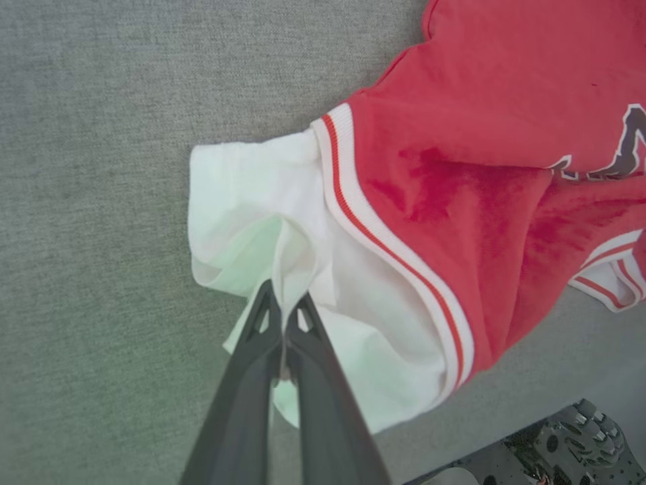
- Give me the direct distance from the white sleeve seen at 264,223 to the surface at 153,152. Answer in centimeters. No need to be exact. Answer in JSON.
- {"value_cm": 5}
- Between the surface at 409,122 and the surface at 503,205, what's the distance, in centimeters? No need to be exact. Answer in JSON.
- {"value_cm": 7}
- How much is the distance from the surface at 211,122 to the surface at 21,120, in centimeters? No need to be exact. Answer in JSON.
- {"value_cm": 7}
